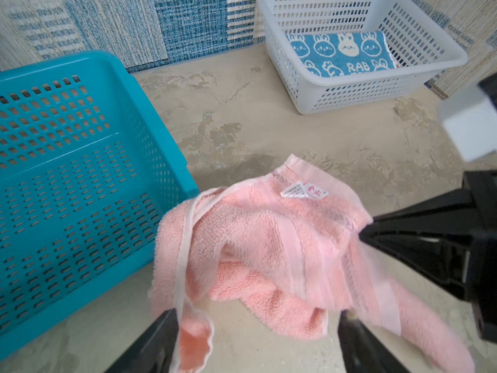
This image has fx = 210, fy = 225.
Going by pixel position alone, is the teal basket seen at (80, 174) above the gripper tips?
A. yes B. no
A
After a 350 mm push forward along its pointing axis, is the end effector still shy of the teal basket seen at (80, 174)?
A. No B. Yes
A
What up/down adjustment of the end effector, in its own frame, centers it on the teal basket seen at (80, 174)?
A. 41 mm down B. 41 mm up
A
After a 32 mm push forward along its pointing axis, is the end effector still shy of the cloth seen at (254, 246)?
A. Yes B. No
A
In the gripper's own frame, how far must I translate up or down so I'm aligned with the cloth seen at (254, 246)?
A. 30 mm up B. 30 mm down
B
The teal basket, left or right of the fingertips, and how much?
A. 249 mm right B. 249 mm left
B
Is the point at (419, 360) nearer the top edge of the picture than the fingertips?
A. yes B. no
B
